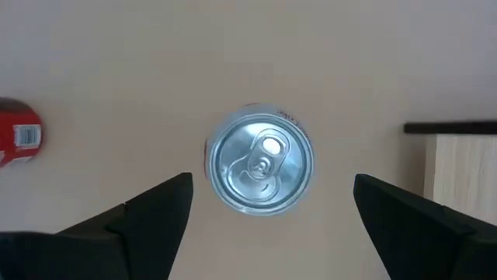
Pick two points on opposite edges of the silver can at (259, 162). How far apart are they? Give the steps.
Physical span ≈ 5.6 cm
Edges: (225, 202), (295, 120)
Span in the image = √((295 - 225)² + (202 - 120)²) = 108 px
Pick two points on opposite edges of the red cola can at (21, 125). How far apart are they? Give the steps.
Physical span ≈ 5.6 cm
Edges: (21, 102), (21, 162)
Span in the image = 162 - 102 = 60 px
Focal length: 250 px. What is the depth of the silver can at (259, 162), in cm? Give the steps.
Distance = focal length × physical span / span in the image = 250 × 5.6 / 108 = 13.0 cm
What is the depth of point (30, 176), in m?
0.246
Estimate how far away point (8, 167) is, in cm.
24.4
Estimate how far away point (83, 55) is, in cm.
23.9
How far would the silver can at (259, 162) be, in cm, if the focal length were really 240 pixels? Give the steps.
Distance = focal length × physical span / span in the image = 240 × 5.6 / 108 = 12.4 cm
